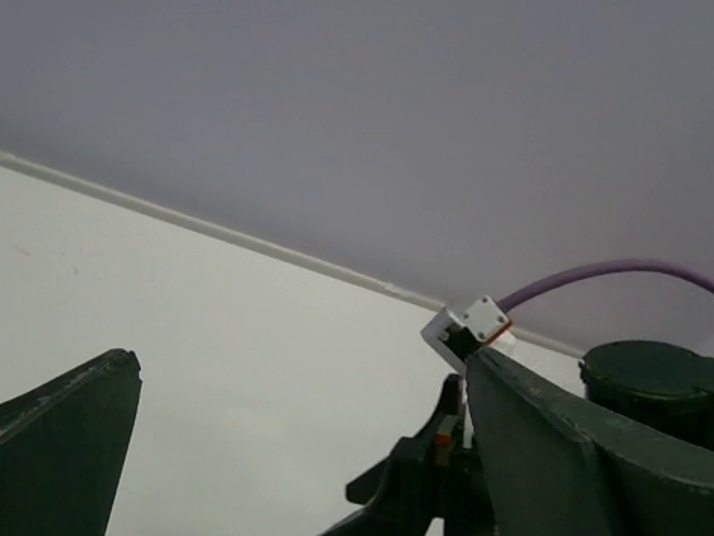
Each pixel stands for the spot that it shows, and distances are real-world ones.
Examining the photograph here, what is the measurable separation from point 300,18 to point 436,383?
45.3cm

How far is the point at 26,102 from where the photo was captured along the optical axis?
26.32 inches

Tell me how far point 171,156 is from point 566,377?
2.147 feet

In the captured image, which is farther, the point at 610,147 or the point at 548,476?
the point at 610,147

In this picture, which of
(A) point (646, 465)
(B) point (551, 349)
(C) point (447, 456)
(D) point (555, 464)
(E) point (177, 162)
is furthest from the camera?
(B) point (551, 349)

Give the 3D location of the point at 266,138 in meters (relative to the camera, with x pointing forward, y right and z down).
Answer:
(0.726, -0.110, -0.157)

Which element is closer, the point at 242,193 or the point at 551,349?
the point at 242,193

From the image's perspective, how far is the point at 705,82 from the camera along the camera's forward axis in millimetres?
735

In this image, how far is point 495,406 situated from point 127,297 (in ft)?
1.776

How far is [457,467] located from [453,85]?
20.29 inches

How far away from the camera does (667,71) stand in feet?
2.369

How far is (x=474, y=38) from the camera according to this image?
676 mm

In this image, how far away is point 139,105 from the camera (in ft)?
2.249

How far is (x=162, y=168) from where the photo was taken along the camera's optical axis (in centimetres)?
73.7

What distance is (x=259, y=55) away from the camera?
2.180 ft

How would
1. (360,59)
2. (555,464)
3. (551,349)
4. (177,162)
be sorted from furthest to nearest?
(551,349)
(177,162)
(360,59)
(555,464)

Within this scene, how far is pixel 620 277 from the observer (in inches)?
36.29

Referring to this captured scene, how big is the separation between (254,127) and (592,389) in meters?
0.540

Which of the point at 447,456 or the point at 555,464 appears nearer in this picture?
the point at 555,464

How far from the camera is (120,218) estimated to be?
693 mm

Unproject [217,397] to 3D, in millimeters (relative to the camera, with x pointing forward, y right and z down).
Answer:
(558, -135, 124)

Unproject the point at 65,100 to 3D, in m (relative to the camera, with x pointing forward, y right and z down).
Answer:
(0.673, -0.337, -0.193)

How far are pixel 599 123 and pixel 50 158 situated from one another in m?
0.681
